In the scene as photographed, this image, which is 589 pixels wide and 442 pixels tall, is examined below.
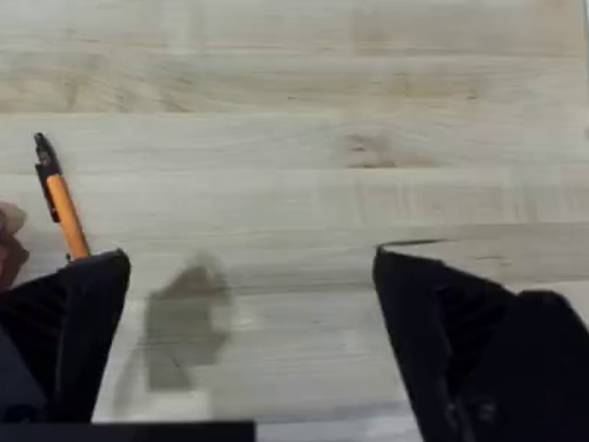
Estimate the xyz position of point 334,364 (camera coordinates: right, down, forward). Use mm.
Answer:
(27, 102, 383)

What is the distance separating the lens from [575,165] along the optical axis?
44.7 cm

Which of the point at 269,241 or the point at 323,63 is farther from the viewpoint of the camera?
the point at 323,63

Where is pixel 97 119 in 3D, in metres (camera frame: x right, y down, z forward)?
(-0.144, -0.074, 0.382)

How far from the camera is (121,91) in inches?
15.31

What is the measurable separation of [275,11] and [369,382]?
290mm

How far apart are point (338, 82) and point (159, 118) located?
14.0 centimetres

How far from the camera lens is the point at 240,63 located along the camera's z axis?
1.344 feet

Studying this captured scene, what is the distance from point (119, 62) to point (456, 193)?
273 millimetres

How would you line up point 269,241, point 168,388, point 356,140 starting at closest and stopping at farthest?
1. point 168,388
2. point 269,241
3. point 356,140

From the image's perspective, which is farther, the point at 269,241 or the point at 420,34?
the point at 420,34

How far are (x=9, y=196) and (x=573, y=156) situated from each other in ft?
1.410

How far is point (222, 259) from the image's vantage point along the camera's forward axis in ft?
1.250

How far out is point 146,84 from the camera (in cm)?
39.3

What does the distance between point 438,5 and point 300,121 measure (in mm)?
155

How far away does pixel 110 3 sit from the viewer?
0.399m

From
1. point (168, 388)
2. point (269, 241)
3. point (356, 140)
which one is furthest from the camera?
point (356, 140)

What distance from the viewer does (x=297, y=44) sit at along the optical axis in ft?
1.382

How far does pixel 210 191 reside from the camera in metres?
0.388

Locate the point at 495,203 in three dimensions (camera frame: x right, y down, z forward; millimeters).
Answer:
(153, -14, 428)

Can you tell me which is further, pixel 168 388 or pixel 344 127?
pixel 344 127

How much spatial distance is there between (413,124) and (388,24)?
0.278ft

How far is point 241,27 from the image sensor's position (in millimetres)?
415
